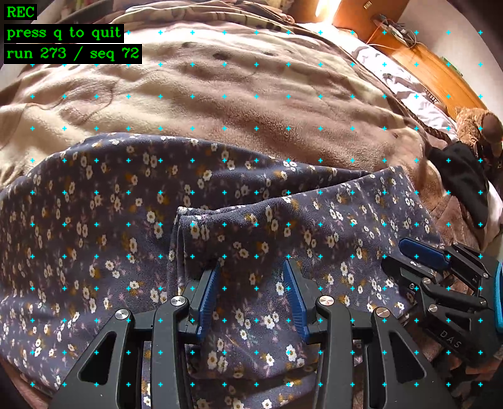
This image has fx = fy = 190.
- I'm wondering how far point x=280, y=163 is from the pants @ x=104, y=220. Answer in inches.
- About 6.0 inches, straight-line.
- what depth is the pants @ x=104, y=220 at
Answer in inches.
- Roughly 4.4 inches from the viewpoint.
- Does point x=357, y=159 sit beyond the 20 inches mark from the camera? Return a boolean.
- false
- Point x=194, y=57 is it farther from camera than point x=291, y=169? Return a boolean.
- true
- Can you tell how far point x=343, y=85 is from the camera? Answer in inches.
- Estimated at 13.7 inches.
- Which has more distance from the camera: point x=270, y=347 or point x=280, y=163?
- The farther one is point x=280, y=163.
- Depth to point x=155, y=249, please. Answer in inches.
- Close to 4.5 inches.
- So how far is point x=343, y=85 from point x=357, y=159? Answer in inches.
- 10.9 inches
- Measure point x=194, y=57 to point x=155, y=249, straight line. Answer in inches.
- They're about 12.3 inches apart.
